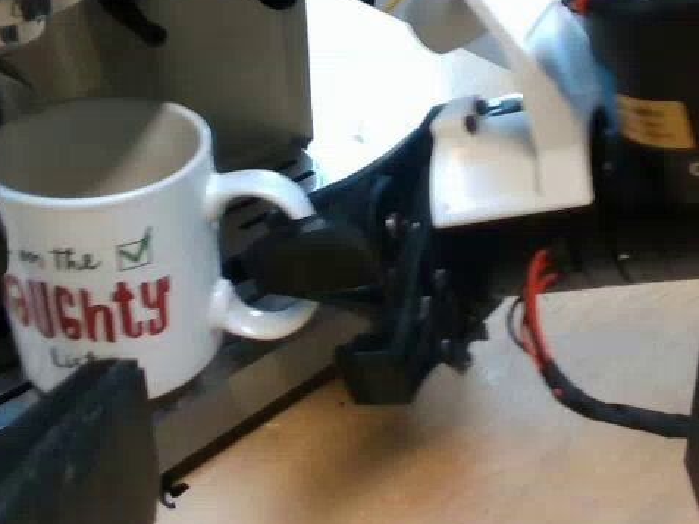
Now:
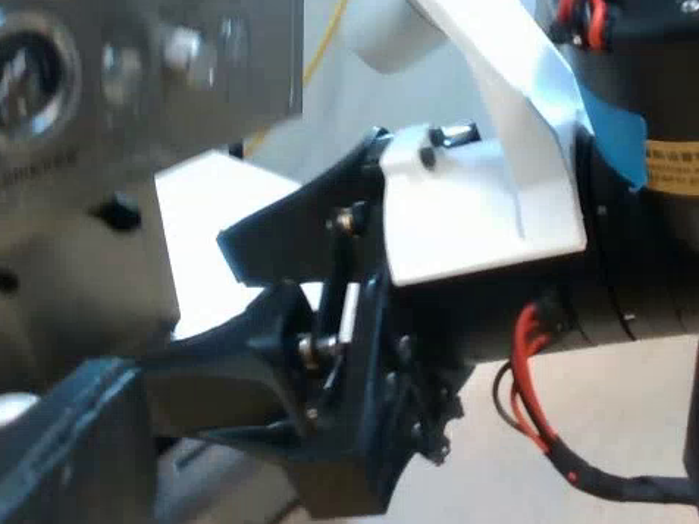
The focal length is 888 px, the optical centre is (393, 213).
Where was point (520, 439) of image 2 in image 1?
[660, 315]
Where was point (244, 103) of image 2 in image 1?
out of view
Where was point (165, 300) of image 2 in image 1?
[301, 117]
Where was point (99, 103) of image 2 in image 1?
out of view
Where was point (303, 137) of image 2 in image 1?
hidden
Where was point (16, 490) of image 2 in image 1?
on the gripper
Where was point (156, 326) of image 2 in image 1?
[287, 142]
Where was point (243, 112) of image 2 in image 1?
out of view
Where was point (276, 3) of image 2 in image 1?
out of view
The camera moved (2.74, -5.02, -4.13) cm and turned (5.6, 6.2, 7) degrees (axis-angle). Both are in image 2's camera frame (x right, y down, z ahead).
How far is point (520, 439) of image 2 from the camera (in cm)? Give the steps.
Same point in image 1: (660, 315)
Lens distortion: small
Corrected for the turn = (660, 315) rotated by (-5.6, -6.2, -7) degrees = (577, 373)
Disparity in y = 373 - 439 = -66 px
Pixels from centre = 373 - 213 = 160 px
Depth = (focal length · move down - pixels from centre · move ahead) / disparity = (888 · (-5.02) - 160 · (-4.13)) / (-66) = (-4457.76 - (-660.8)) / (-66) = -3796.96 / (-66) = 57.5 cm
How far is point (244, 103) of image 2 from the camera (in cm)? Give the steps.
Same point in image 1: out of view, so can't triangulate
Estimated depth ≈ 39.9 cm
